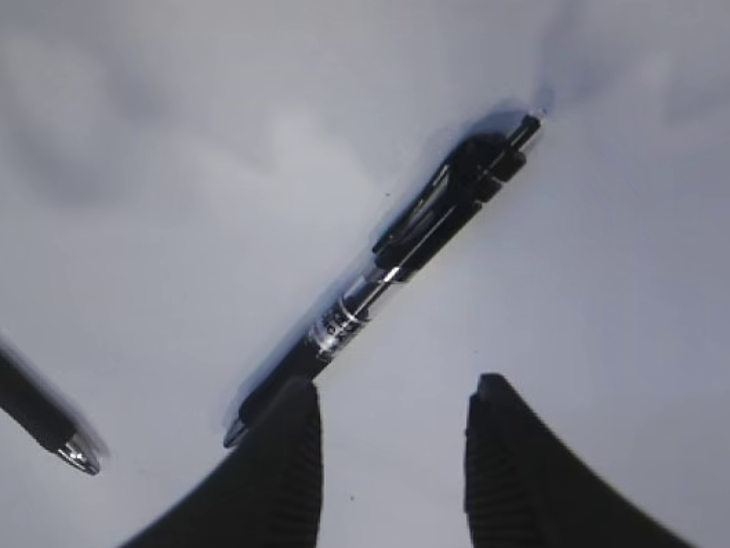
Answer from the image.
Work out how far the point at (235, 101) is from the camera's viewpoint. Reply in plain English. Answer: It's about 18.6cm away.
Work out how far the point at (399, 221) is from the camera's viewpoint. Reply in plain English. Answer: It's about 19.0cm away.
Work out how far the point at (286, 318) is from the camera's viewpoint. Reply in plain English. Answer: It's about 21.7cm away.
Work out how far the point at (714, 300) is from the camera's viewpoint. Reply in plain English. Answer: It's about 18.9cm away.
Work out how far the point at (566, 431) is from the camera's viewpoint. Reply in plain English. Answer: It's about 22.0cm away.
